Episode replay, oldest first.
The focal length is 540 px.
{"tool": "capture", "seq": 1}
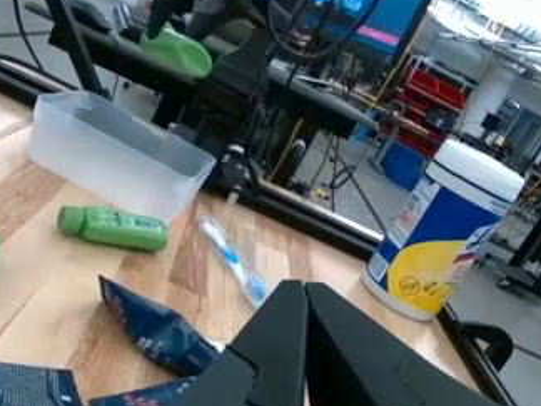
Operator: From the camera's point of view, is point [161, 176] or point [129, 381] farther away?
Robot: Point [161, 176]
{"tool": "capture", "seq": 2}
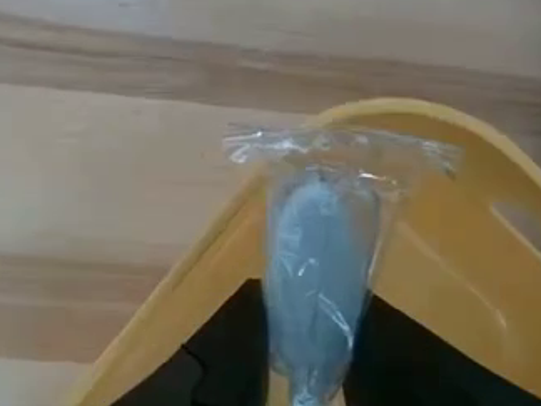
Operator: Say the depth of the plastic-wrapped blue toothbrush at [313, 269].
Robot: About 9.1cm
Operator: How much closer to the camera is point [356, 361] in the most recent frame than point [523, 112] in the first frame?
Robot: 509.3cm
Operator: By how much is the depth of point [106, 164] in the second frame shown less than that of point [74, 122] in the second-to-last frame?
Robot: 35.9cm
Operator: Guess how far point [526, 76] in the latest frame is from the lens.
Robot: About 18.9cm
